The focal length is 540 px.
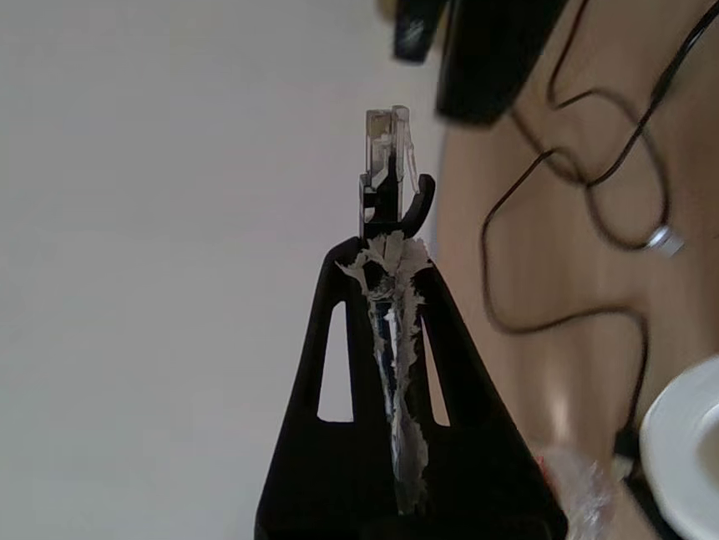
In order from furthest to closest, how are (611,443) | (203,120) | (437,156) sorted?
1. (437,156)
2. (203,120)
3. (611,443)

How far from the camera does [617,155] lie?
1.348ft

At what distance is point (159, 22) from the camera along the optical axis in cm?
43.9

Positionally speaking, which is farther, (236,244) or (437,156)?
(437,156)

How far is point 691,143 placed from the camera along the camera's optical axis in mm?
367

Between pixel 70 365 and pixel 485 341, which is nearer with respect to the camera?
pixel 70 365

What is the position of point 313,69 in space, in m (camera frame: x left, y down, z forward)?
(0.044, -0.186, 0.508)

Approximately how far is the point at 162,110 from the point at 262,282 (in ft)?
0.530

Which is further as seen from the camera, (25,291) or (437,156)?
(437,156)

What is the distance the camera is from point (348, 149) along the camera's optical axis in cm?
51.7

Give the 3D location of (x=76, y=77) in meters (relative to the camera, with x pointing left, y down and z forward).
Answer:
(0.216, -0.147, 0.402)

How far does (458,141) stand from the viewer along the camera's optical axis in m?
0.576

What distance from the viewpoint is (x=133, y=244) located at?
1.342ft

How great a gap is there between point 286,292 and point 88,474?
206 millimetres

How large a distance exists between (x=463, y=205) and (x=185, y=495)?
36.2 centimetres

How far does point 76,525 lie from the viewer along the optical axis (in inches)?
14.45

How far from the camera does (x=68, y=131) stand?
39.5cm

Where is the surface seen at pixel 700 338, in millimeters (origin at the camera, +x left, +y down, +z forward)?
(-204, 41, 333)

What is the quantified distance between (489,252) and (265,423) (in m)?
0.249

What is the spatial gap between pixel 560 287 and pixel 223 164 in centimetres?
28.9

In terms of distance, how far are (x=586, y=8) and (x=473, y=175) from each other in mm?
166

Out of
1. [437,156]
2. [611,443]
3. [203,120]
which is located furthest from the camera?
[437,156]

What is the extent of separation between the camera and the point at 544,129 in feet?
1.569
